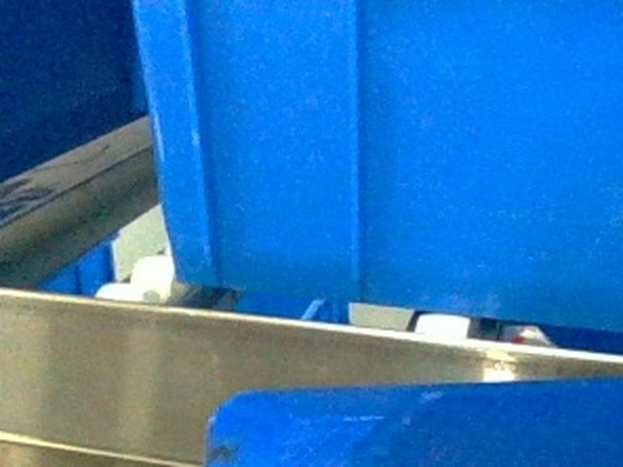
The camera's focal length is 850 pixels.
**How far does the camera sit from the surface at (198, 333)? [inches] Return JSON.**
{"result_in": 13.0}

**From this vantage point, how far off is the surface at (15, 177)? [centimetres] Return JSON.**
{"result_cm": 50.6}

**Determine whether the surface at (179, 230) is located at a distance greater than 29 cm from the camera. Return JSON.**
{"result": true}

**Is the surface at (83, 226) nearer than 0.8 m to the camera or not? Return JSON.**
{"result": true}

